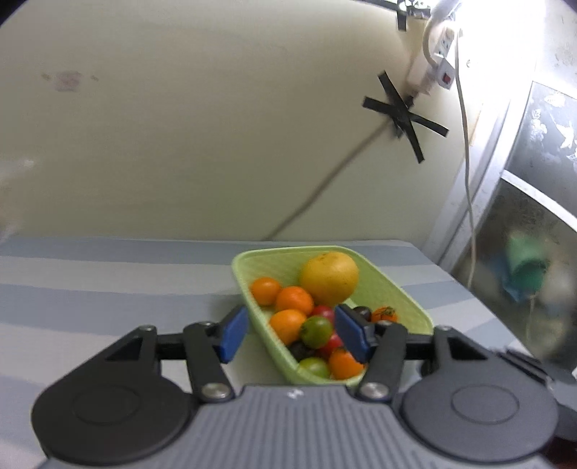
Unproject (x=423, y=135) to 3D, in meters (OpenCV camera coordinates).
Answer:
(0.246, -0.215, 0.440)

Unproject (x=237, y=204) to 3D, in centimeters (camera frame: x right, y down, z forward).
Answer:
(-8.3, -6.4, 38.2)

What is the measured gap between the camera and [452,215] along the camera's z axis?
1.853 ft

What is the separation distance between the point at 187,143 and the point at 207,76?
0.088m

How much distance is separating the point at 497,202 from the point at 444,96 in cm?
28.1

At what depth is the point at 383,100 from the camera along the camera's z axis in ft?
1.206

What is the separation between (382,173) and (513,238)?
1.186ft

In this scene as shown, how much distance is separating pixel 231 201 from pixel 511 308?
0.643 meters

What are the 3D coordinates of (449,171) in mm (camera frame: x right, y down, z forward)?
(354, -175, 526)

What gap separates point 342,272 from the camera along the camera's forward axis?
27.8 cm

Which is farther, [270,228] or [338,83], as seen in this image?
[270,228]

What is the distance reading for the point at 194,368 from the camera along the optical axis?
0.222 ft

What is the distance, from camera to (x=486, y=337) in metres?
0.327

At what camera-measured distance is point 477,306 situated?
0.404 meters

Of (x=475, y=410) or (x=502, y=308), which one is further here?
(x=502, y=308)

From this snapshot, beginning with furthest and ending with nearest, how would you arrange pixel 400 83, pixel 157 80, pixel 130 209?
pixel 400 83
pixel 130 209
pixel 157 80

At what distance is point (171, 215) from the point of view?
0.347 meters

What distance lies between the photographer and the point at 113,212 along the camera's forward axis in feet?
0.999

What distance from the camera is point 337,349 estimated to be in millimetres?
211

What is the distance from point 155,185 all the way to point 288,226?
22.0cm

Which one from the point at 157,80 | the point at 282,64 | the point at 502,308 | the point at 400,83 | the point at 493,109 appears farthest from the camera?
the point at 502,308

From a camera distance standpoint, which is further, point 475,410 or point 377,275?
point 377,275

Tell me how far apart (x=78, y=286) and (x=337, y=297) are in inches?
11.39
